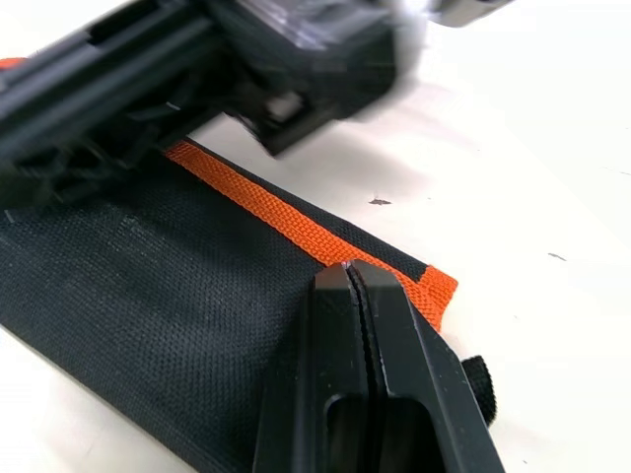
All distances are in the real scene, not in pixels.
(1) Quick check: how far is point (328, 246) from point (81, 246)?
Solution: approx. 6 centimeters
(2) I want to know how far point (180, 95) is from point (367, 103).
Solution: approx. 5 centimeters
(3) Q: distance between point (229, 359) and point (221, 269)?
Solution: approx. 2 centimeters
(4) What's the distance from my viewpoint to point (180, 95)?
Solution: approx. 9 centimeters
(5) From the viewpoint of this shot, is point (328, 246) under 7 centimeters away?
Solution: nope
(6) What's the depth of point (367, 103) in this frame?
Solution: approx. 9 centimeters
